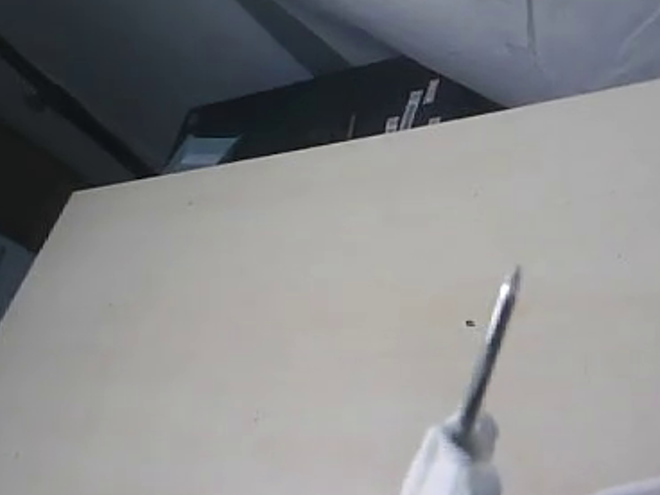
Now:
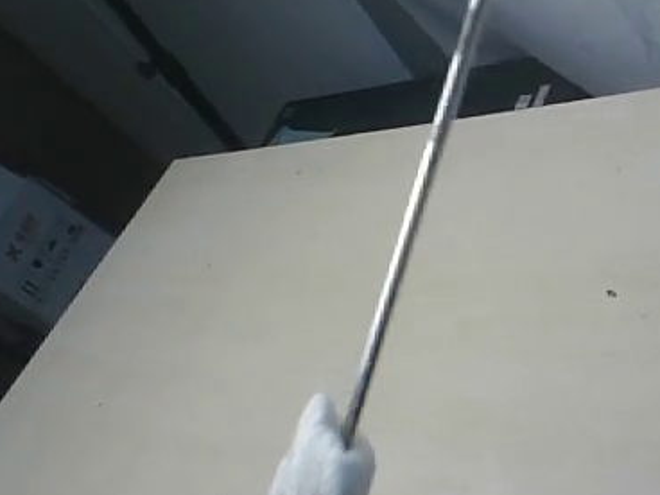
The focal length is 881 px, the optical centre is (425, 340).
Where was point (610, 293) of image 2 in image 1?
[469, 323]
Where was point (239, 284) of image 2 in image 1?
[140, 323]
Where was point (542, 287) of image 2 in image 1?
[411, 318]
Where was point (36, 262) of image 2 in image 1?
out of view
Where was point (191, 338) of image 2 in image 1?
[99, 381]
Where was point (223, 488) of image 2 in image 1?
out of view
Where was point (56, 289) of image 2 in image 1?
out of view
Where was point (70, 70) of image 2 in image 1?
out of view
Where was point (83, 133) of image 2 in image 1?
out of view
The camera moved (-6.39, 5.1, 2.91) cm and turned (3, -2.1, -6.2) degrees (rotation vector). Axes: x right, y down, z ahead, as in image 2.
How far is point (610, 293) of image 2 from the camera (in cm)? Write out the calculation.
Match in image 1: (469, 323)
Lens distortion: small
Corrected for the turn = (469, 323) rotated by (-3, 2.1, 6.2) degrees = (501, 376)
Disparity in x = 501 - 610 = -109 px
Pixels from centre = 501 - 425 = 76 px
Depth = (focal length * move right - pixels from centre * move ahead) / disparity = (881 * (-6.39) - 76 * 2.91) / (-109) = (-5629.59 - 221.16) / (-109) = -5850.75 / (-109) = 53.7 cm
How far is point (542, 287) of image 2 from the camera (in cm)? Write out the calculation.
Match in image 1: (411, 318)
Lens distortion: small
Corrected for the turn = (411, 318) rotated by (-3, 2.1, 6.2) degrees = (443, 364)
Disparity in x = 443 - 542 = -99 px
Pixels from centre = 443 - 425 = 18 px
Depth = (focal length * move right - pixels from centre * move ahead) / disparity = (881 * (-6.39) - 18 * 2.91) / (-99) = (-5629.59 - 52.38) / (-99) = -5681.97 / (-99) = 57.4 cm
